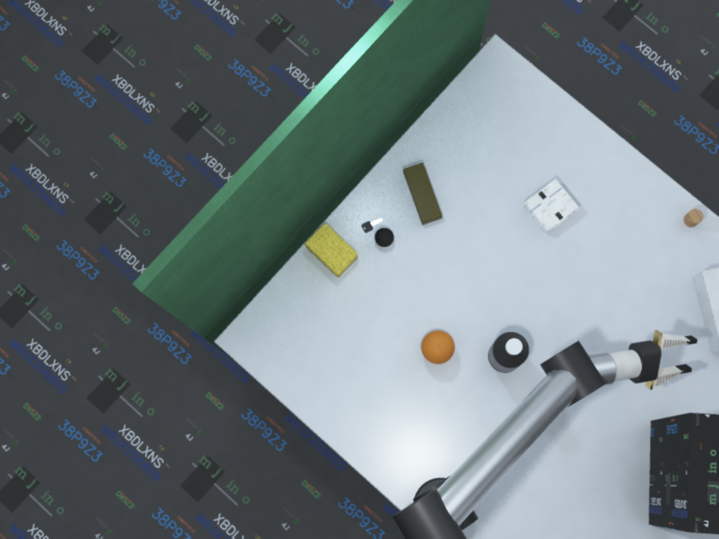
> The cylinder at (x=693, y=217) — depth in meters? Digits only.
2.28
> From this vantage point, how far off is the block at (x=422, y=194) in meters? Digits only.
2.32
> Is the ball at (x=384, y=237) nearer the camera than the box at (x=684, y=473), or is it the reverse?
box
